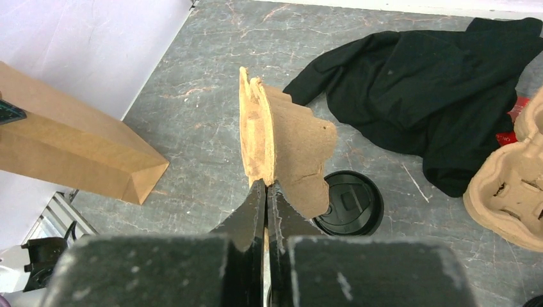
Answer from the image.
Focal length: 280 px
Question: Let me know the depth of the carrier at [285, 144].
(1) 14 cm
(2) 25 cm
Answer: (1)

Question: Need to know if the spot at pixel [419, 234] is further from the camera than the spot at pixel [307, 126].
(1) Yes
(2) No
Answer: (1)

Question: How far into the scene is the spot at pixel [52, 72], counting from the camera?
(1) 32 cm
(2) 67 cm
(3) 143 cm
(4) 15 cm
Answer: (2)

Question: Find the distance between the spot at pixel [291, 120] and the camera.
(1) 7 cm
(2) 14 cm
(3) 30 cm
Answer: (2)

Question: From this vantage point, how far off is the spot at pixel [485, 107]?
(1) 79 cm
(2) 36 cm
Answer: (2)

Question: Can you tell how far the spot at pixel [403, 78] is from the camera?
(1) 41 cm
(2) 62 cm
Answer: (1)

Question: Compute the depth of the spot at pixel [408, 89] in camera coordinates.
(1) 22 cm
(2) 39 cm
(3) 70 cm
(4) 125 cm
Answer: (2)

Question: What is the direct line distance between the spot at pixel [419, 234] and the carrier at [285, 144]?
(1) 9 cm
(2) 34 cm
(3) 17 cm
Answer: (2)

